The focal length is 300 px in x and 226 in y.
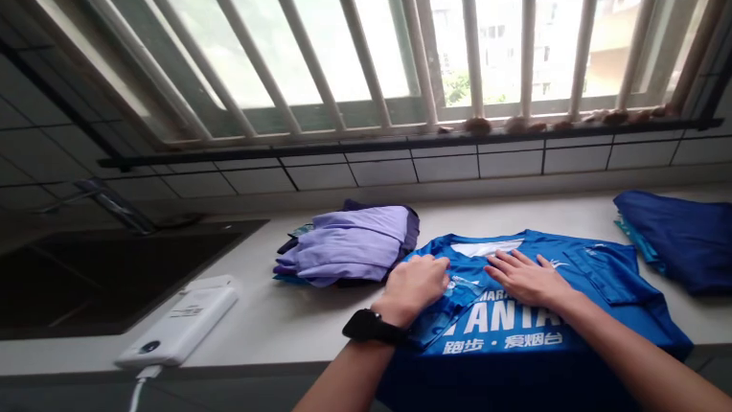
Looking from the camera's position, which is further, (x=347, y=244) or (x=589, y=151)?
(x=589, y=151)

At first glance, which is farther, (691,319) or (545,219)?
(545,219)

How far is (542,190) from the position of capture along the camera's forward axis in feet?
2.239

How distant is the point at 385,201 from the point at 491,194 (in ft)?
0.897

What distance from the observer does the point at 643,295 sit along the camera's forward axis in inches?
10.85

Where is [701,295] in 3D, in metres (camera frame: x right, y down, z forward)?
(0.409, 0.140, 0.250)

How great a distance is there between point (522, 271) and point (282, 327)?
13.73 inches

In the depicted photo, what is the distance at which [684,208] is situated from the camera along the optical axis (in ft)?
1.202

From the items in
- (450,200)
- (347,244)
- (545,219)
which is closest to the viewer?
(347,244)

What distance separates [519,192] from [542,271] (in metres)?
0.392

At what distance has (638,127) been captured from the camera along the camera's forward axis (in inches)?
21.23

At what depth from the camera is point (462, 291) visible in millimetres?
400

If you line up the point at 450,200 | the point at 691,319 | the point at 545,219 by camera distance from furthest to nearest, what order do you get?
the point at 450,200 > the point at 545,219 > the point at 691,319

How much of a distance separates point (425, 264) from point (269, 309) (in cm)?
26.0

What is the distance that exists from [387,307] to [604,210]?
0.526 metres

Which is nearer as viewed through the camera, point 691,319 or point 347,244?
point 691,319

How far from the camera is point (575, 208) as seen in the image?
1.860 ft

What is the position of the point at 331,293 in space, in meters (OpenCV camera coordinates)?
(-0.053, 0.176, 0.481)

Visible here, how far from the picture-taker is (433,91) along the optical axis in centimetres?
65.1

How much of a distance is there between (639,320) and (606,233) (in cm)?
24.4

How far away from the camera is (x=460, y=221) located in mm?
620

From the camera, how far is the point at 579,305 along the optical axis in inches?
10.61

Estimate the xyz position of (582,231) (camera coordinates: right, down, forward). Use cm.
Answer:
(38.6, 5.1, 46.8)
